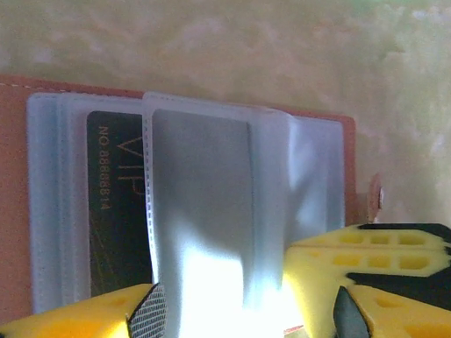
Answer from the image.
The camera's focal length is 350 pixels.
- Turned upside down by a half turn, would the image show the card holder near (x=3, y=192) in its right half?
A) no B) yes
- B) yes
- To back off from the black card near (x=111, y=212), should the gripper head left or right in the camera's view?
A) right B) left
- A) right
